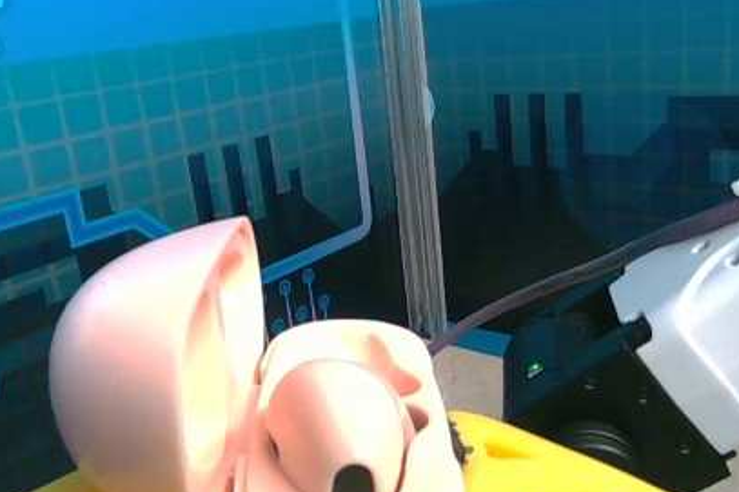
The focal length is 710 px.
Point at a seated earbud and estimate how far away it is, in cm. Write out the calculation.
Position in the image: (338, 427)
Edges: (271, 437), (411, 437)
Span in pixels = 411 - 271 = 140 px
Real span ≈ 1.3 cm
Depth = focal length * real span / span in pixels = 710 * 1.3 / 140 = 6.6 cm
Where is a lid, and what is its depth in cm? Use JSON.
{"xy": [157, 345], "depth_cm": 6.2}
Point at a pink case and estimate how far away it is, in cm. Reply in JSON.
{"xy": [173, 414], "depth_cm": 5.9}
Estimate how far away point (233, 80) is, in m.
0.713
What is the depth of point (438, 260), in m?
0.935
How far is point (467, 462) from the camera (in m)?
0.074
